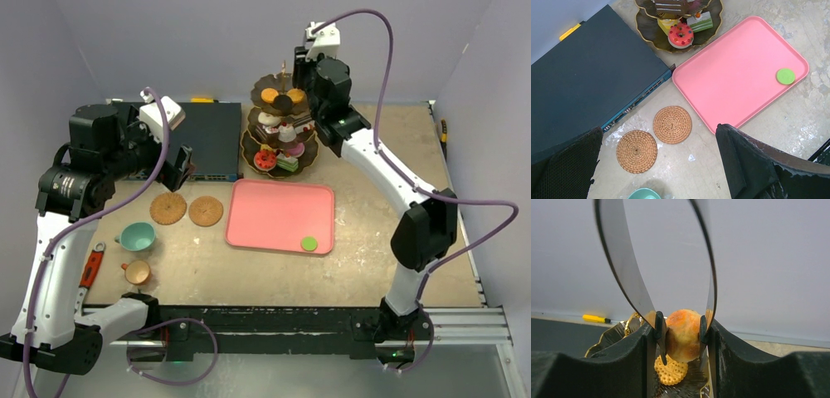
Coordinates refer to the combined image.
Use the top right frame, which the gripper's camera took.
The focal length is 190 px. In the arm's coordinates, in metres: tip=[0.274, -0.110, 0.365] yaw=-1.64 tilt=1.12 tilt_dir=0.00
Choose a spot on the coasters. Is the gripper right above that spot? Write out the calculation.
Coasters: pixel (672, 124)
Where the gripper would land: (687, 145)
Gap right in the image ≈ -0.038 m
Gap up in the image ≈ 0.054 m
Image right, in the arm's axes = (cos(yaw), sin(yaw)) = (cos(-1.64), sin(-1.64)) = (-0.069, -0.998)
Image up, in the arm's axes = (-sin(yaw), cos(yaw)) = (0.998, -0.069)
Move = gap right · image right + gap up · image up = -0.038 · (-0.069, -0.998) + 0.054 · (0.998, -0.069) = (0.057, 0.034) m
New position = tip + move = (0.274, -0.110) + (0.057, 0.034) = (0.331, -0.076) m
Distance to move = √(0.057² + 0.034²) = 0.066 m
Lined up (within 0.02 m)? 0.066 ≥ 0.02, so no
